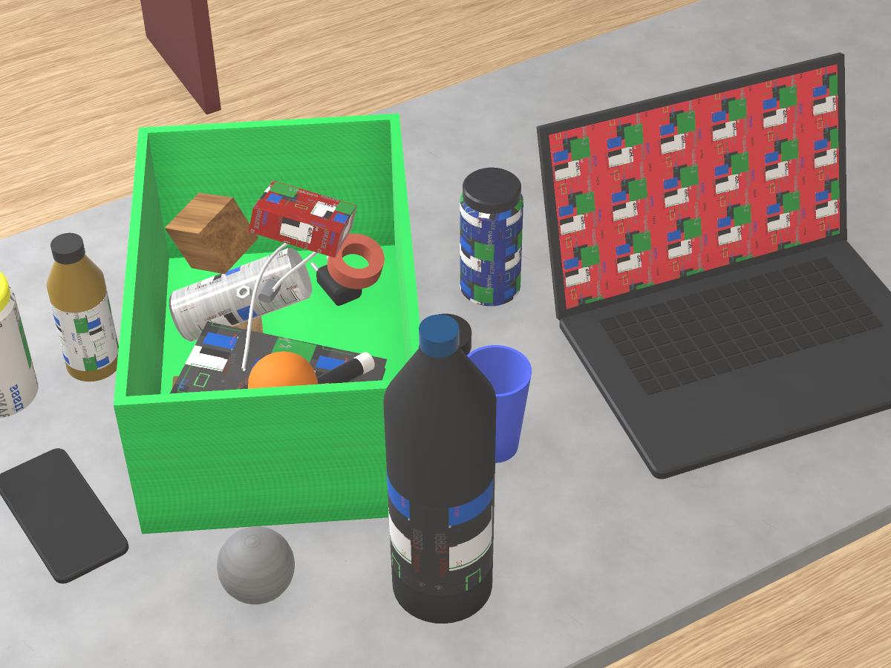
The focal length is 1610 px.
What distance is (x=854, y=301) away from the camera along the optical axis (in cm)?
164.9

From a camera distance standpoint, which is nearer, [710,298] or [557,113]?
[710,298]

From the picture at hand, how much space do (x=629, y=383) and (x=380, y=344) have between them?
0.830ft

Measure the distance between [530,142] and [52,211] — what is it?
4.052 feet

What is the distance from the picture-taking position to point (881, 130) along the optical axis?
1.874 meters

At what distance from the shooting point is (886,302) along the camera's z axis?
1649 millimetres

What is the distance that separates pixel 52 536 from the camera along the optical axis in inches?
56.86

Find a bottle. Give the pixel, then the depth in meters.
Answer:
(82, 311), 1.528 meters

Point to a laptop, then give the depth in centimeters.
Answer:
[716,265], 167.5 centimeters

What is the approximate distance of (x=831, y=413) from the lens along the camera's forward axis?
1.540 m

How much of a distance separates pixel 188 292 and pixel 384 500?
30.3 centimetres

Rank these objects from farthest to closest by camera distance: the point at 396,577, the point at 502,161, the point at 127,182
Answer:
the point at 127,182 → the point at 502,161 → the point at 396,577

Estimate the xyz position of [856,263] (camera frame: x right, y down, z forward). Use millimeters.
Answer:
(431, -74, 1692)

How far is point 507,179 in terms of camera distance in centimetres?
159.1

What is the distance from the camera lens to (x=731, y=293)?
1.659 metres

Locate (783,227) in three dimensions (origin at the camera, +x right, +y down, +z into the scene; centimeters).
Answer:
(35.3, -11.1, 168.5)

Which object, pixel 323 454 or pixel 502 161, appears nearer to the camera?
pixel 323 454

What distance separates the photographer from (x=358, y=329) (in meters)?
1.639

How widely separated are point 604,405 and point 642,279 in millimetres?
158
